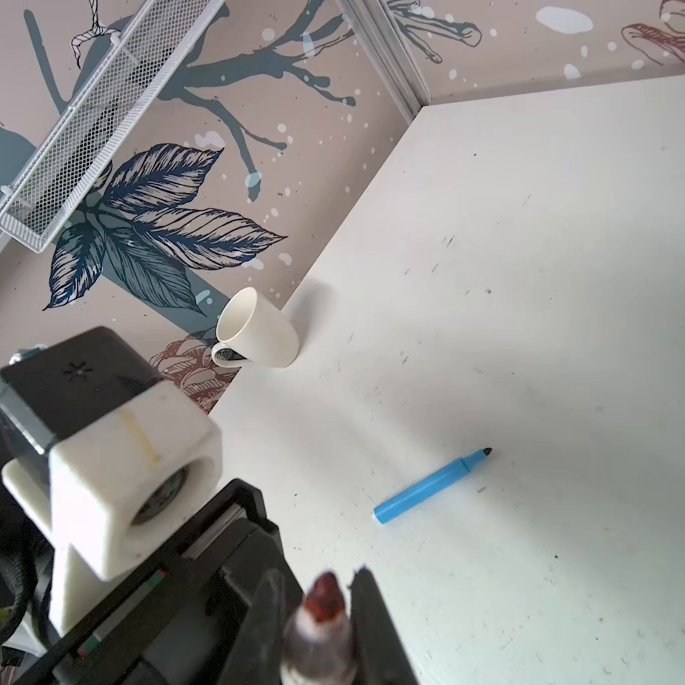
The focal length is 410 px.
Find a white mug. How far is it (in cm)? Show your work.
Pixel: (256, 331)
Edges: (216, 327), (292, 327)
Span in pixels = 292 - 216 = 76 px
Actual span: about 10.7 cm
Distance from the camera = focal length * actual span / span in pixels = 410 * 10.7 / 76 = 57.7 cm
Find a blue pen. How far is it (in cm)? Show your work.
Pixel: (454, 472)
Edges: (376, 518), (491, 449)
Span in pixels = sqrt((491 - 376)^2 + (518 - 449)^2) = 134 px
Actual span: about 11.9 cm
Distance from the camera = focal length * actual span / span in pixels = 410 * 11.9 / 134 = 36.4 cm
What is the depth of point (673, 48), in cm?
42.2
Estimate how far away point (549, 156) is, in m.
0.455
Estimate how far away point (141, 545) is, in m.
0.104
